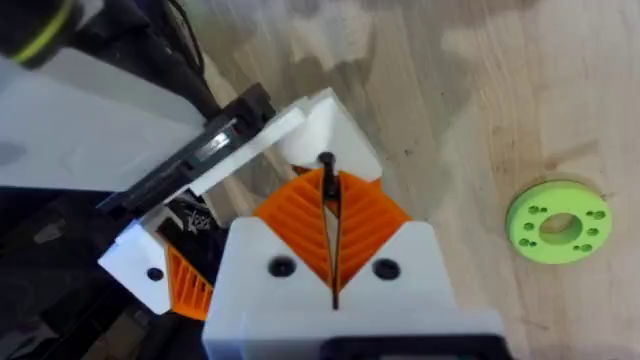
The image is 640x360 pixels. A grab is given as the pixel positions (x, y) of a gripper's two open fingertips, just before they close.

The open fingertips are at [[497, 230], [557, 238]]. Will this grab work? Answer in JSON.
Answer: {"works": false, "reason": "finger_hits_object"}

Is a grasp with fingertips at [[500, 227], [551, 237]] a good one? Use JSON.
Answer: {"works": false, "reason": "finger_hits_object"}

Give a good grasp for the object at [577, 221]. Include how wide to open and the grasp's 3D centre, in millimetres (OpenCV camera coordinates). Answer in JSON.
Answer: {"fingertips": [[502, 243], [550, 220]], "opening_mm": 52, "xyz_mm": [210, 60, 382]}

